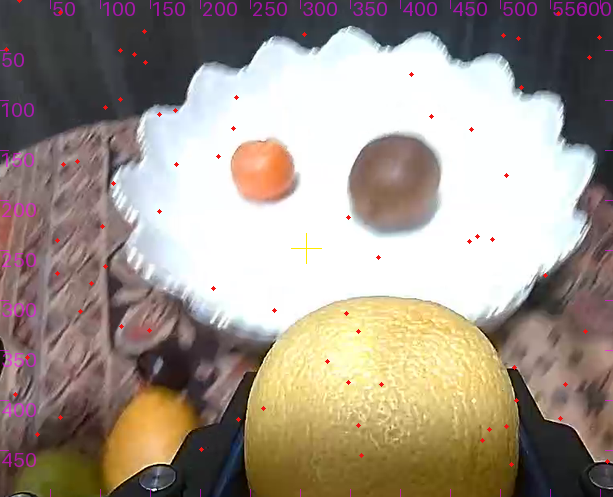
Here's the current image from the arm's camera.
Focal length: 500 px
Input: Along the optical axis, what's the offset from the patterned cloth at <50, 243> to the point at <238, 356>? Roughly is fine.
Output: Approx. -7 cm
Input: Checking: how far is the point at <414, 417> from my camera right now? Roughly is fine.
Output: Approx. 7 cm
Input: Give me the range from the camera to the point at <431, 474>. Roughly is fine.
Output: Approx. 7 cm
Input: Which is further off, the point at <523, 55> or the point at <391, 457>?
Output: The point at <523, 55>
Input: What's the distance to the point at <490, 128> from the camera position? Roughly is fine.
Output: Approx. 33 cm
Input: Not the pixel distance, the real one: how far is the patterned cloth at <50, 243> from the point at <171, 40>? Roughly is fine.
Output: Approx. 26 cm
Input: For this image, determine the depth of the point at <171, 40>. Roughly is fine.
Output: Approx. 49 cm
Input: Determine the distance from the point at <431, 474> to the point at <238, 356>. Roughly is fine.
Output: Approx. 21 cm
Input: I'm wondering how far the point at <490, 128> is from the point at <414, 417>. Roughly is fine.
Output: Approx. 30 cm
